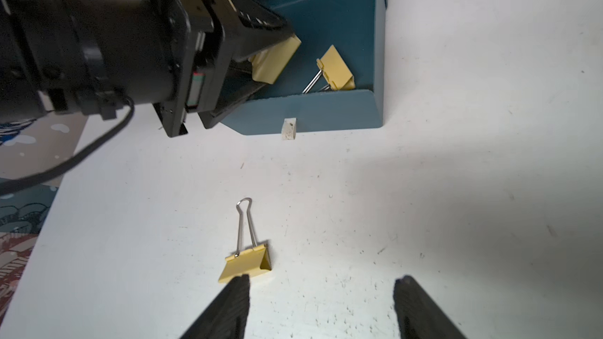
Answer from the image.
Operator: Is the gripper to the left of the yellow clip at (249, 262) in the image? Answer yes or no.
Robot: No
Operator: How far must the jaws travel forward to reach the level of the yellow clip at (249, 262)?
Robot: 10.4 cm
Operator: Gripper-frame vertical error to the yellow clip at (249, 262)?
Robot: Down by 11.1 cm
